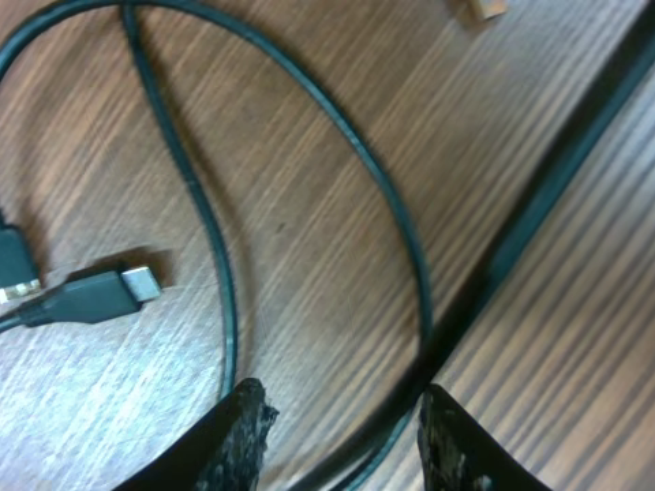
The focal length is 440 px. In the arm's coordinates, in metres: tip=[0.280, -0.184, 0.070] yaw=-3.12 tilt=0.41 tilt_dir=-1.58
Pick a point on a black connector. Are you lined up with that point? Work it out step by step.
Black connector: pixel (2, 244)
Going straight down, the gripper lands at: (341, 321)
Error right in the image ≈ -0.124 m
Error up in the image ≈ 0.030 m
Image right, in the arm's axes = (cos(yaw), sin(yaw)) = (cos(-3.12), sin(-3.12)) = (-1.000, -0.022)
Image up, in the arm's axes = (-sin(yaw), cos(yaw)) = (0.022, -1.000)
Move = error right * image right + error up * image up = -0.124 * (-1.000, -0.022) + 0.030 * (0.022, -1.000) = (0.125, -0.027) m
Target = tip + move = (0.280, -0.184) + (0.125, -0.027) = (0.405, -0.211) m
Length of the move = sqrt(0.125^2 + (-0.027)^2) = 0.128 m
Lined up (within 0.02 m)? 0.128 >= 0.02, so no
